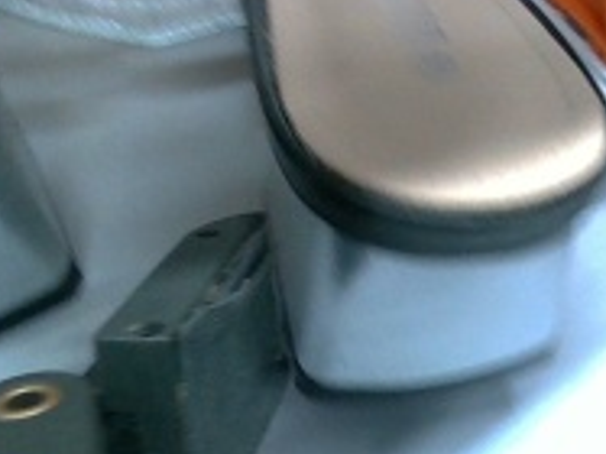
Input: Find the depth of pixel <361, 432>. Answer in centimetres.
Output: Looks like 13.4 cm.
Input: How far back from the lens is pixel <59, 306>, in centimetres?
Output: I'd estimate 14.1 cm.
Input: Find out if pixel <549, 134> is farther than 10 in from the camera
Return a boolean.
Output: false
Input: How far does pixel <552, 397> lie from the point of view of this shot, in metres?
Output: Around 0.139 m.
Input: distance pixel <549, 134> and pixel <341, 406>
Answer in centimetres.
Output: Just about 6.7 cm.
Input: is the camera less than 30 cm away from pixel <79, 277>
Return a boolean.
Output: true
